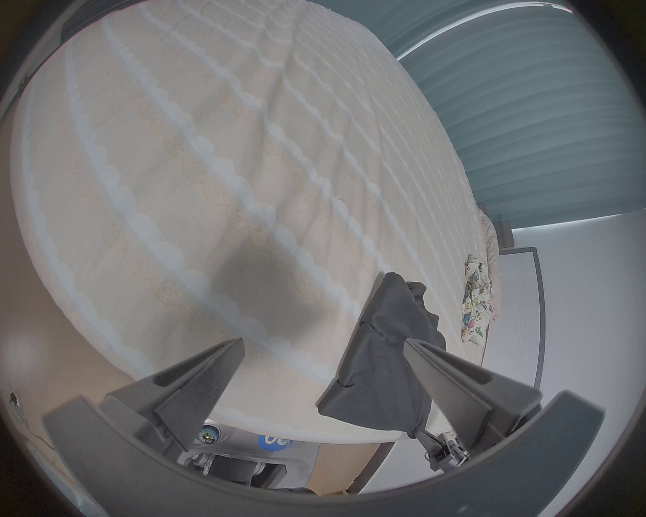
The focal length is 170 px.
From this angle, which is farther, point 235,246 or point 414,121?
point 414,121

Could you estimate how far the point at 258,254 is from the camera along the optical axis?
135mm

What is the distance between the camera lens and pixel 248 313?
0.413 ft

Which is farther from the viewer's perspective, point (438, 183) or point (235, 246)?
point (438, 183)

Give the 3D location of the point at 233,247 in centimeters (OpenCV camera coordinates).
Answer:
(-6.7, -0.8, 12.4)

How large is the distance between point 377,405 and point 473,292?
0.554 metres

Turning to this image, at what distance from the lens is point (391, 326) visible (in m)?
0.198

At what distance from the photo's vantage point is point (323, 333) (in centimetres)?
16.4

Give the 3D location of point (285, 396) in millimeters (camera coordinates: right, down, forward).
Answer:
(-34, 126, 133)

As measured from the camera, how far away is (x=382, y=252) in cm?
23.1

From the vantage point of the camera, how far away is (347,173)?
0.204 m

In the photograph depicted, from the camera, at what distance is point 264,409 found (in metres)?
0.121

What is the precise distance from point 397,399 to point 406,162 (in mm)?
435

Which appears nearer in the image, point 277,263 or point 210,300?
point 210,300

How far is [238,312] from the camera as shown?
12.2 cm

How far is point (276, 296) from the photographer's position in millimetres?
141

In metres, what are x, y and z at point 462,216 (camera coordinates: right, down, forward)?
(0.577, -0.176, 0.592)

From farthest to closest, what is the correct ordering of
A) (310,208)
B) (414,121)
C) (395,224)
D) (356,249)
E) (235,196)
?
(414,121)
(395,224)
(356,249)
(310,208)
(235,196)

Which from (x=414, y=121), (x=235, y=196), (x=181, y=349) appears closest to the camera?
(x=181, y=349)

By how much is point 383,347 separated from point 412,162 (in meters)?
0.380

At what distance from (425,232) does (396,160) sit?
0.514ft

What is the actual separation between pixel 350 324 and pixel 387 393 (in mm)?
125

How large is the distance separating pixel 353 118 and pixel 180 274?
0.996ft
